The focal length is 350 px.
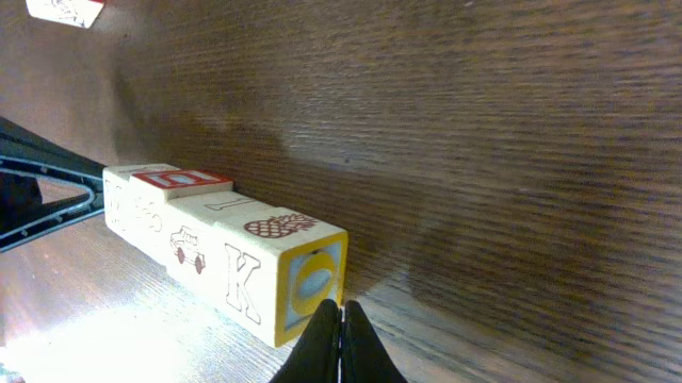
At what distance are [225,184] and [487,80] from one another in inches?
4.21

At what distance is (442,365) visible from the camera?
0.10 m

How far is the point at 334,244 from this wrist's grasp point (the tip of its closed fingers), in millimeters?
22

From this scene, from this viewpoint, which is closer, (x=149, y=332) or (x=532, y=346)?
(x=532, y=346)

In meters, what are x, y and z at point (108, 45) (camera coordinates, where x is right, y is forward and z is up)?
(-0.143, 0.214, 0.091)

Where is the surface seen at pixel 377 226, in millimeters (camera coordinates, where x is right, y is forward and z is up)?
(12, 105, -11)

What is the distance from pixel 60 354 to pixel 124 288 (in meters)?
0.26

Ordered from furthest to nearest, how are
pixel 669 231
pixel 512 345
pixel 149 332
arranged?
pixel 149 332 > pixel 512 345 > pixel 669 231

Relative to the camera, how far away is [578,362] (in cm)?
7.6

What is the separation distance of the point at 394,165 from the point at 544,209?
0.04 metres

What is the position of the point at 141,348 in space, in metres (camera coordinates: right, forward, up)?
(-0.138, 0.240, -0.111)

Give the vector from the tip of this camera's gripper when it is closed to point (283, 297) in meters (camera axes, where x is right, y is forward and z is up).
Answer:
(-0.015, 0.001, 0.005)

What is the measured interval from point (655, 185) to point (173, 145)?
0.606 ft

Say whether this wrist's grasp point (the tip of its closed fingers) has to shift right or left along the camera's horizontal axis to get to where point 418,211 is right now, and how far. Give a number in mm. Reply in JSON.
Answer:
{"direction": "right", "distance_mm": 23}

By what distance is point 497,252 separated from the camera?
0.278 ft

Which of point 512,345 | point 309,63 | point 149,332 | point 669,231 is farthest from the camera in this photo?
point 149,332

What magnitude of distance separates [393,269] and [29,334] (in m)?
0.65

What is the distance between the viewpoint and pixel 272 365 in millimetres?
147

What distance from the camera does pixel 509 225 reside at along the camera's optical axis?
0.270 feet

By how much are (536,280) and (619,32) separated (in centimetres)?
5.4

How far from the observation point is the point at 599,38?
68 mm

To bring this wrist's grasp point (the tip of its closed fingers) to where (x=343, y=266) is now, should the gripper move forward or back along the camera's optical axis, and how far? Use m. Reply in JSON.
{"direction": "forward", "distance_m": 0.019}

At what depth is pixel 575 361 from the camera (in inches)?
3.02

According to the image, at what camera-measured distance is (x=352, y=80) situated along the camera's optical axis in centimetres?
10.5

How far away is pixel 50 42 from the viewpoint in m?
0.28

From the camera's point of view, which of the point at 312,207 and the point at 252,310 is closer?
the point at 252,310

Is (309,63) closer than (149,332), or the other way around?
(309,63)
